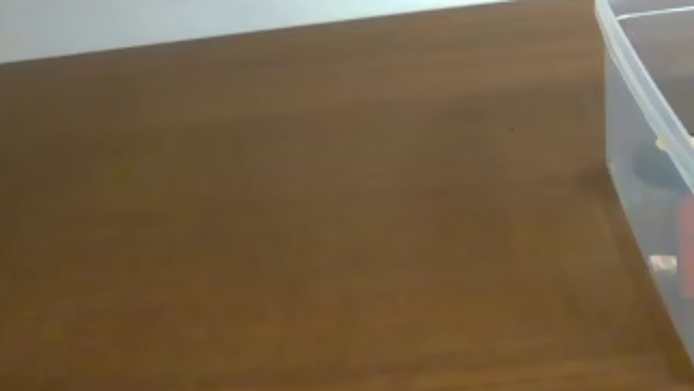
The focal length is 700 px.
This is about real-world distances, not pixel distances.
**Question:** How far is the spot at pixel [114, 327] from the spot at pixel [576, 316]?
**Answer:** 224 millimetres

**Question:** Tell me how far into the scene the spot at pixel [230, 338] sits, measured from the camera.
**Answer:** 333 millimetres

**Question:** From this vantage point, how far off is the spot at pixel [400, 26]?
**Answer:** 589 millimetres

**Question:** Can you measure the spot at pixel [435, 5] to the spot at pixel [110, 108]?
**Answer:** 283 millimetres

